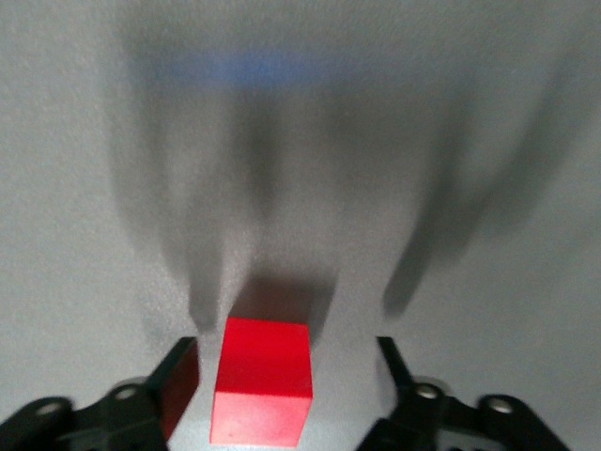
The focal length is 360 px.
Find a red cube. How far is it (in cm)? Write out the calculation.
Pixel: (264, 387)
Edge pixels: (217, 380), (311, 389)
Apparent size = √((311 - 217)² + (389 - 380)²) = 94 px
Physical size ≈ 3.4 cm
Distance = focal length · physical size / apparent size = 360 · 3.4 / 94 = 13.0 cm
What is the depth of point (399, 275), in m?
0.145
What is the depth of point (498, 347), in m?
0.172
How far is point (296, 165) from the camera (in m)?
0.119
